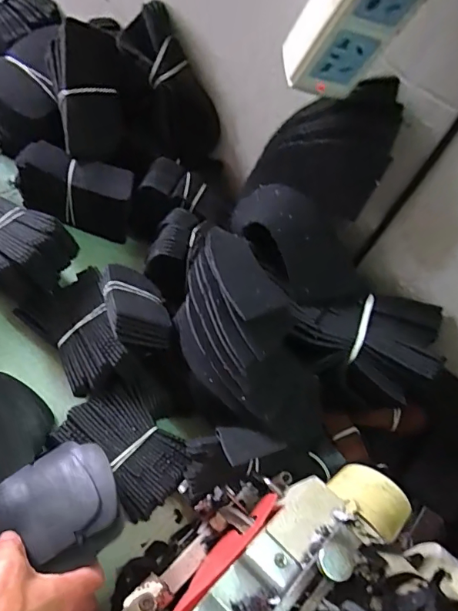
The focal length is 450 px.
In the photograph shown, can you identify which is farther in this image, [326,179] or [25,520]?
[326,179]

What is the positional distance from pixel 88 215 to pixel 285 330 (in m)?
0.284

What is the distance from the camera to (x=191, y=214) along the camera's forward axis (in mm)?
505

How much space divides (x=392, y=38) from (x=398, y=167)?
95 millimetres

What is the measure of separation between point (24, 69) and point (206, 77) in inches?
8.35

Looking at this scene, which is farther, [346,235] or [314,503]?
[346,235]

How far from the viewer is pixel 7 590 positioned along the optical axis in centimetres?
24.4

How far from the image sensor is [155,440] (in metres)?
0.417

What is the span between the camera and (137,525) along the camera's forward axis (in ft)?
1.296

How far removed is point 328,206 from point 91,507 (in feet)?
1.045

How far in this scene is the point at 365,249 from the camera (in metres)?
0.476

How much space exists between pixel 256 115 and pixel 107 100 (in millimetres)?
159

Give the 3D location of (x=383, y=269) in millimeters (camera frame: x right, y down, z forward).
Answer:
(138, -18, 475)

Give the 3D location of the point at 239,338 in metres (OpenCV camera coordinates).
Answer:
(0.004, 0.035, 0.369)

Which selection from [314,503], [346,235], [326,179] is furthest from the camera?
[346,235]

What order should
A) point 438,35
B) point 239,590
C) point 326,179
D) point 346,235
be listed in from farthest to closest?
point 346,235, point 326,179, point 438,35, point 239,590

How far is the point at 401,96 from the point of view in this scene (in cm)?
39.9

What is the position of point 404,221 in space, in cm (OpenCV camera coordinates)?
(14.0, -5.4, 44.1)

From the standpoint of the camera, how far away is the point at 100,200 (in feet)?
1.706

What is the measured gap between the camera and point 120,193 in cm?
51.0

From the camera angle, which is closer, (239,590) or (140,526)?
(239,590)

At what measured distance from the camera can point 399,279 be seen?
0.472 metres

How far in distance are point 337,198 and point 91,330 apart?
247 mm
